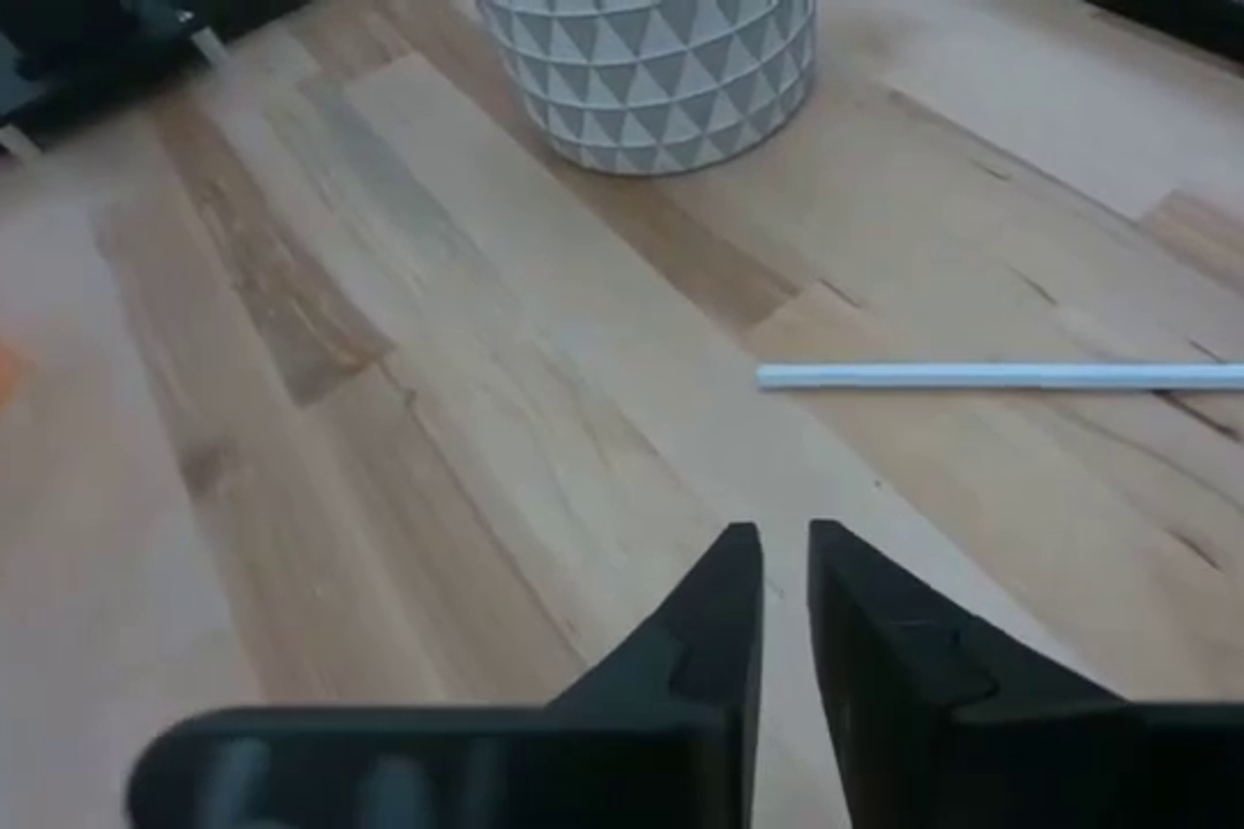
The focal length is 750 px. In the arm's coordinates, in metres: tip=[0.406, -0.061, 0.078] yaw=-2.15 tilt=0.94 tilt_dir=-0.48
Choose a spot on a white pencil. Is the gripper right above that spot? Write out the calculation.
White pencil: at (1044, 374)
Where the gripper would land: (806, 691)
Offset right in the picture ~ 0.077 m
Offset up in the picture ~ 0.087 m
Picture right, in the arm's axes = (cos(yaw), sin(yaw)) = (cos(-2.15), sin(-2.15)) = (-0.547, -0.837)
Picture up, in the arm's axes = (-sin(yaw), cos(yaw)) = (0.837, -0.547)
Move = offset right * picture right + offset up * picture up = 0.077 * (-0.547, -0.837) + 0.087 * (0.837, -0.547) = (0.031, -0.112) m
Goal = tip + move = (0.406, -0.061) + (0.031, -0.112) = (0.437, -0.173) m
Length of the move = sqrt(0.031**2 + (-0.112)**2) = 0.116 m
Lined up (within 0.02 m)? 0.116 >= 0.02, so no
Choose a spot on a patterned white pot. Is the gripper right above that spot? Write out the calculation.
Patterned white pot: at (646, 72)
Where the gripper would land: (806, 691)
Offset right in the picture ~ -0.040 m
Offset up in the picture ~ 0.196 m
Picture right, in the arm's axes = (cos(yaw), sin(yaw)) = (cos(-2.15), sin(-2.15)) = (-0.547, -0.837)
Picture up, in the arm's axes = (-sin(yaw), cos(yaw)) = (0.837, -0.547)
Move = offset right * picture right + offset up * picture up = -0.040 * (-0.547, -0.837) + 0.196 * (0.837, -0.547) = (0.186, -0.074) m
Goal = tip + move = (0.406, -0.061) + (0.186, -0.074) = (0.592, -0.135) m
Length of the move = sqrt(0.186**2 + (-0.074)**2) = 0.200 m
Lined up (within 0.02 m)? 0.200 >= 0.02, so no
